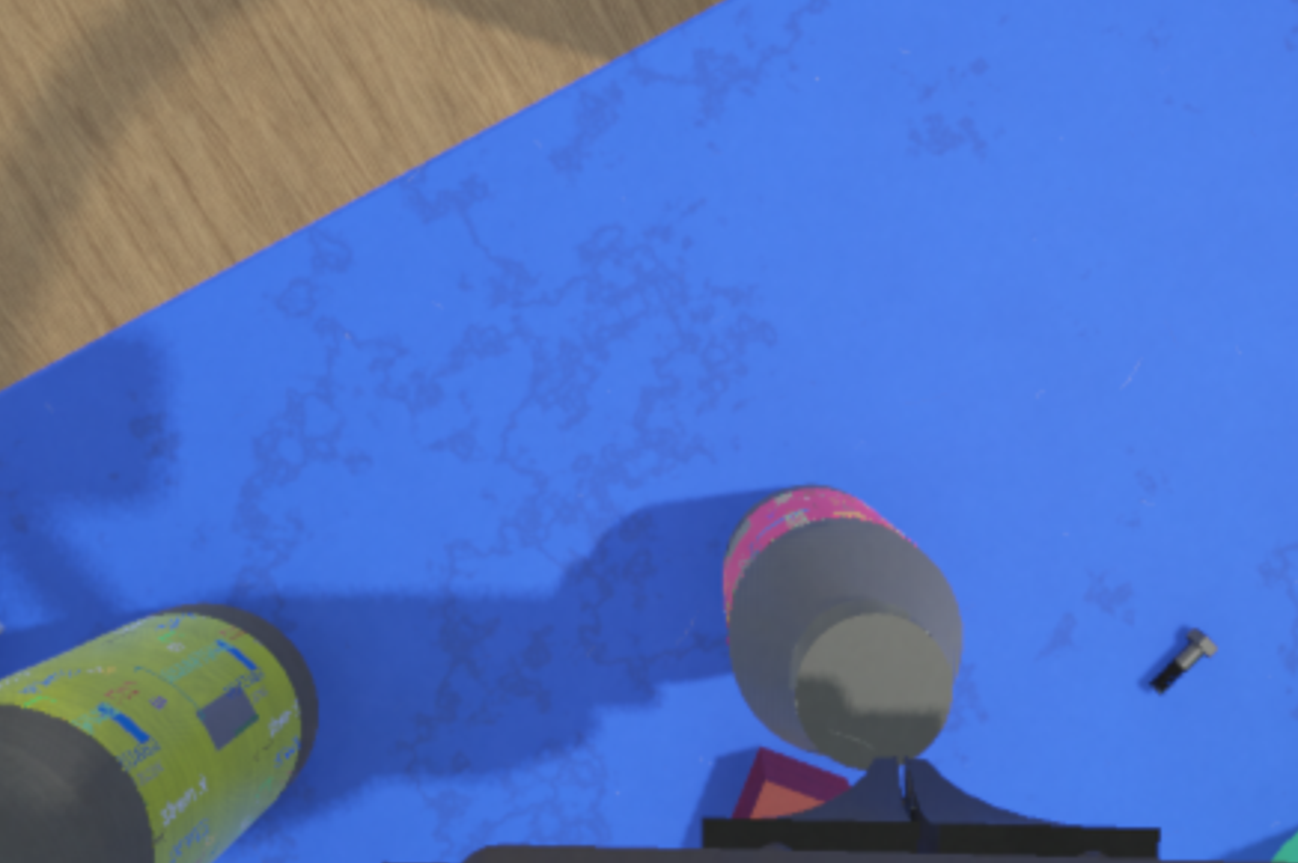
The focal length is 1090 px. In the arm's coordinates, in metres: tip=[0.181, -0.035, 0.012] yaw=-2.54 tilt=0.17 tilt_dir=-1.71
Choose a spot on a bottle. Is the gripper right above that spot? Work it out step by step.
Bottle: pixel (841, 626)
Going straight down, the gripper lands at: (865, 705)
Gap right in the image: about -0.005 m
Gap up in the image: about 0.016 m
Image right, in the arm's axes = (cos(yaw), sin(yaw)) = (cos(-2.54), sin(-2.54)) = (-0.824, -0.566)
Image up, in the arm's axes = (-sin(yaw), cos(yaw)) = (0.566, -0.824)
Move = gap right * image right + gap up * image up = -0.005 * (-0.824, -0.566) + 0.016 * (0.566, -0.824) = (0.013, -0.010) m
New position = tip + move = (0.181, -0.035) + (0.013, -0.010) = (0.194, -0.045) m
Distance to move = sqrt(0.013^2 + (-0.010)^2) = 0.016 m
Lined up (within 0.02 m)? 0.016 < 0.02, so yes
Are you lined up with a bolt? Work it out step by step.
Bolt: pixel (1183, 662)
Going straight down, the gripper lands at: (865, 705)
Gap right in the image: about 0.116 m
Gap up in the image: about -0.025 m, ignoring height (the point only appears above the landing spot because of the viewpoint)
Image right, in the arm's axes = (cos(yaw), sin(yaw)) = (cos(-2.54), sin(-2.54)) = (-0.824, -0.566)
Image up, in the arm's axes = (-sin(yaw), cos(yaw)) = (0.566, -0.824)
Move = gap right * image right + gap up * image up = 0.116 * (-0.824, -0.566) + (-0.025) * (0.566, -0.824) = (-0.110, -0.045) m
New position = tip + move = (0.181, -0.035) + (-0.110, -0.045) = (0.071, -0.080) m
Distance to move = sqrt((-0.110)^2 + (-0.045)^2) = 0.119 m
Lined up (within 0.02 m)? 0.119 >= 0.02, so no
